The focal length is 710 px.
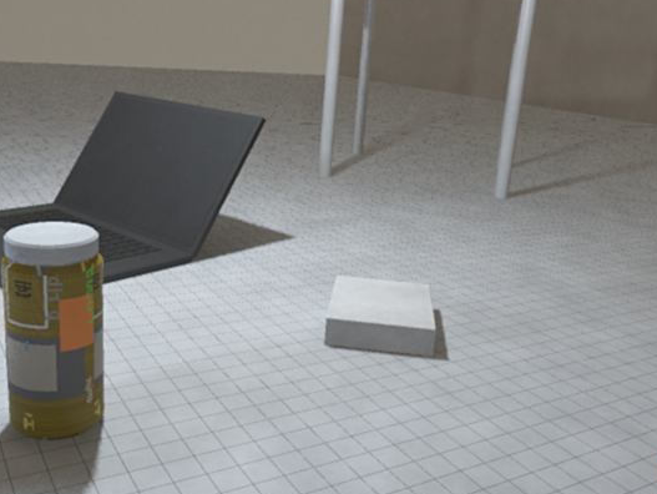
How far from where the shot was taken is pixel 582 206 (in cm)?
146.8

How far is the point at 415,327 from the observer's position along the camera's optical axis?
0.70 meters

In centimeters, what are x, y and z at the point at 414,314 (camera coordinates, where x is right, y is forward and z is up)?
(8.8, 72.8, -6.9)

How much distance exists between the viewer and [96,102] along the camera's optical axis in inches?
103.21

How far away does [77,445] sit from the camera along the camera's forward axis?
0.51 metres

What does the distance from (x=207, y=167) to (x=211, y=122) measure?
0.08 meters

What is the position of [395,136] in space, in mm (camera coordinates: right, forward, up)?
(219, 2323, 359)

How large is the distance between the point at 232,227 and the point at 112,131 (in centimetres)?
24.5

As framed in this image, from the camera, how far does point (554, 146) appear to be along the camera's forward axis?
7.804 ft

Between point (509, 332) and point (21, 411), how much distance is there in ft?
1.65

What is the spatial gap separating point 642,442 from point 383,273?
0.42 meters

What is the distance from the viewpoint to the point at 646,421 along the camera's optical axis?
615 mm

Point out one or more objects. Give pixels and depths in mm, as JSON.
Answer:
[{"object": "box", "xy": [380, 316], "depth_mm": 718}, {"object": "laptop", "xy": [124, 190], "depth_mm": 1044}, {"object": "jar", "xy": [54, 328], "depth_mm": 484}]

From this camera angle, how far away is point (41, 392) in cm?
49.5

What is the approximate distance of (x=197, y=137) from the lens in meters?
1.01

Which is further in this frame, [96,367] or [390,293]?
[390,293]
